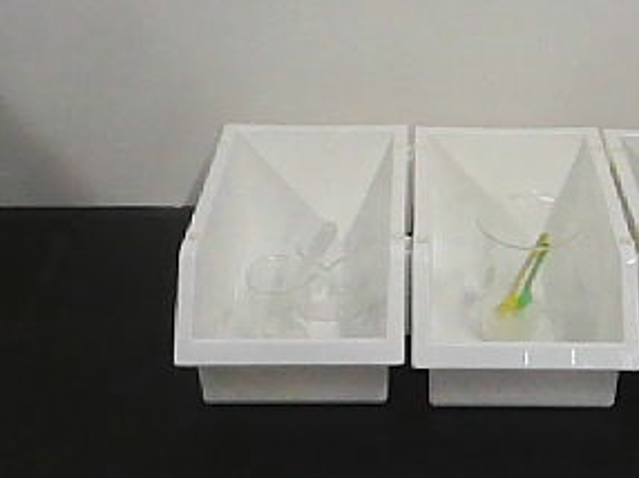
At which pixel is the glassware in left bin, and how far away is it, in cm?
(296, 289), 87.9 cm
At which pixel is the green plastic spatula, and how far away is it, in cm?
(526, 300), 84.7 cm
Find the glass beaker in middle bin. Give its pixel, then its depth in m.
(521, 287), 0.834 m
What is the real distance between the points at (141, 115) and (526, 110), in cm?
34.1
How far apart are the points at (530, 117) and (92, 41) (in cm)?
38.7
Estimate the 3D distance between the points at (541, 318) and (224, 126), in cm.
33.2
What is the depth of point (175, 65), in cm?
95.6
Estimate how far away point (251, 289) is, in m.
0.895
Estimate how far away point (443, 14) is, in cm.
94.2
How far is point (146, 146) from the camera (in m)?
0.988
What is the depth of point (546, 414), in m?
0.767
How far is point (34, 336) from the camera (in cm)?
85.5
